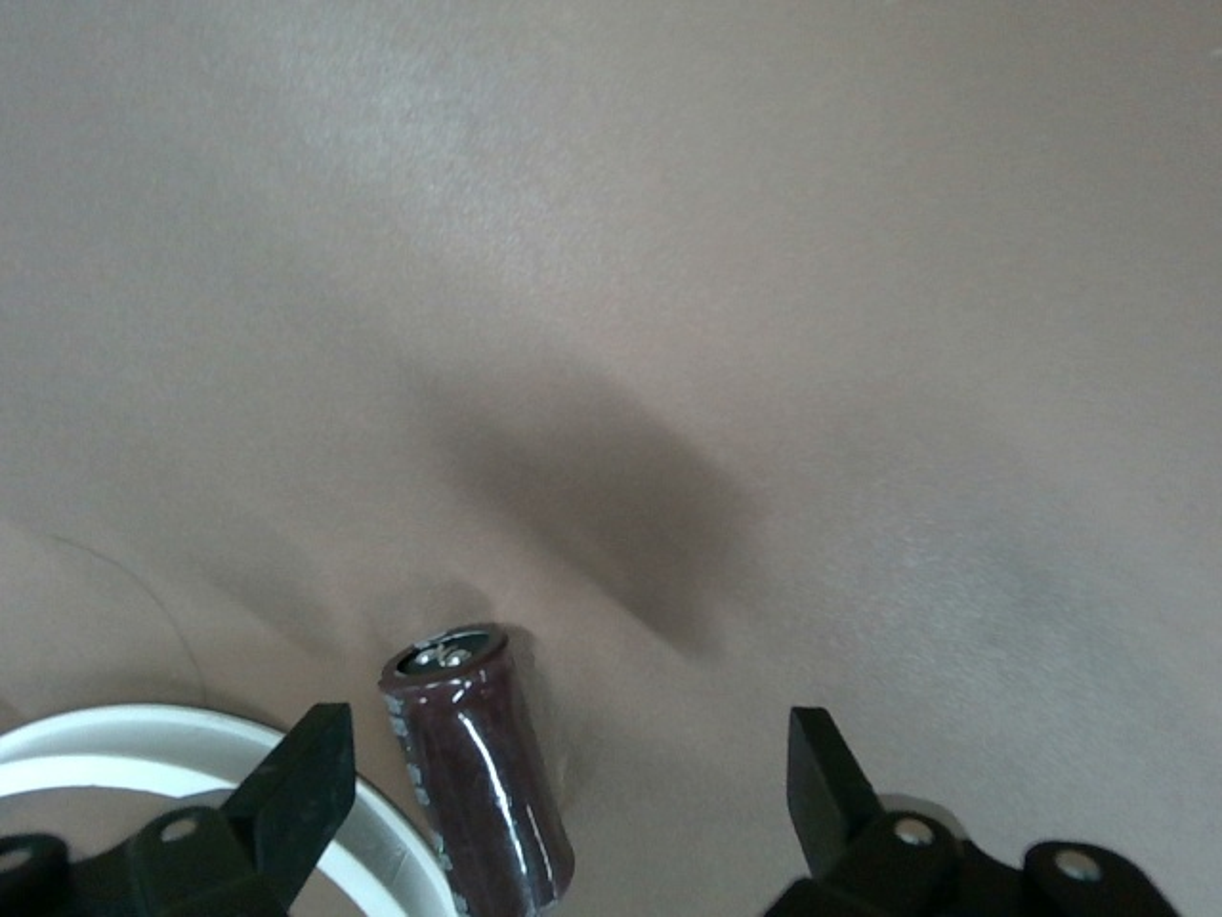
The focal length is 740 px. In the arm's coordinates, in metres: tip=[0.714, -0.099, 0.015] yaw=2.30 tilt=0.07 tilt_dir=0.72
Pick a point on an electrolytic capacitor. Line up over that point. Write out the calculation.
Electrolytic capacitor: at (461, 721)
Spot straight below the gripper: (575, 702)
Gap right in the picture ≈ -0.023 m
Gap up in the picture ≈ 0.009 m (as if seen from straight overhead; perspective puts the point's pixel below the landing spot)
Picture right, in the arm's axes = (cos(yaw), sin(yaw)) = (cos(2.30), sin(2.30)) = (-0.666, 0.746)
Picture up, in the arm's axes = (-sin(yaw), cos(yaw)) = (-0.746, -0.666)
Move = gap right × picture right + gap up × picture up = -0.023 × (-0.666, 0.746) + 0.009 × (-0.746, -0.666) = (0.009, -0.023) m
New position = tip + move = (0.714, -0.099) + (0.009, -0.023) = (0.723, -0.122) m
Distance to move = √(0.009² + (-0.023)²) = 0.025 m
Lined up already (within 0.02 m)? 0.025 ≥ 0.02, so no
